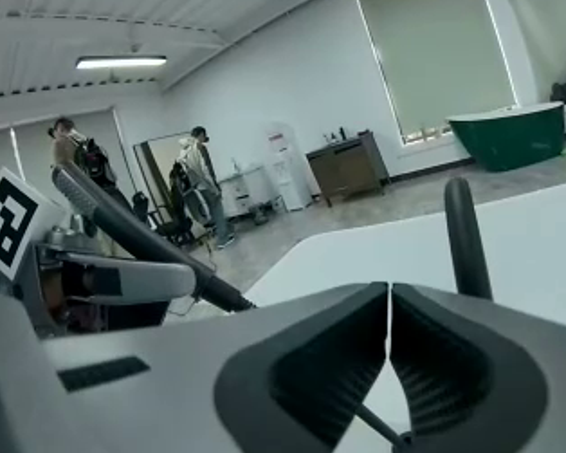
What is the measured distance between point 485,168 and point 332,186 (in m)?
1.99

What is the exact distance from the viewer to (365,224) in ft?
8.71

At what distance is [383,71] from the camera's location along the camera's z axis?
300.7 centimetres

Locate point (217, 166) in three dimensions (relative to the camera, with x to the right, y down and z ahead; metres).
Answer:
(-1.265, -1.069, 5.285)

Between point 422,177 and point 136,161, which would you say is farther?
point 136,161

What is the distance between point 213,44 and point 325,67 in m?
1.86

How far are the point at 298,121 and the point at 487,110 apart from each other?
2.75m

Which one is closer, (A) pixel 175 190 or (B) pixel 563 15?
(B) pixel 563 15

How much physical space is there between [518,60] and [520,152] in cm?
130.7

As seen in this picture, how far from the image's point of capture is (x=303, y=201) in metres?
4.31

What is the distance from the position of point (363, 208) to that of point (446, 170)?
1.26 metres

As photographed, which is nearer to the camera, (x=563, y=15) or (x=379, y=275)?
(x=379, y=275)

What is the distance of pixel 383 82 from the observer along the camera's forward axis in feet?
9.93

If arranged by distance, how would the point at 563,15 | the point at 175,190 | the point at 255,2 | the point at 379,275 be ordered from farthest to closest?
the point at 175,190 → the point at 255,2 → the point at 563,15 → the point at 379,275

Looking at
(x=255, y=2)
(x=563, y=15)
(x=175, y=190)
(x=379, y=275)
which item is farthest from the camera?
(x=175, y=190)

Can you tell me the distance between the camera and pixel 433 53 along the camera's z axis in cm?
254.3

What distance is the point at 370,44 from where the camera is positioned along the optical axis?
9.471ft

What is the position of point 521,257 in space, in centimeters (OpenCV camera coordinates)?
(74.1, 15.1, 67.4)

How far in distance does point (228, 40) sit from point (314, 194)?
9.298ft

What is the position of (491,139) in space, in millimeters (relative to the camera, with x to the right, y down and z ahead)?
(2046, -791, 2074)

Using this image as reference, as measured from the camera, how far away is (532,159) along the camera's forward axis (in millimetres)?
1913

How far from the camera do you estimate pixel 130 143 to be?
4867 mm

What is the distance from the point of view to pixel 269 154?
4.51 metres
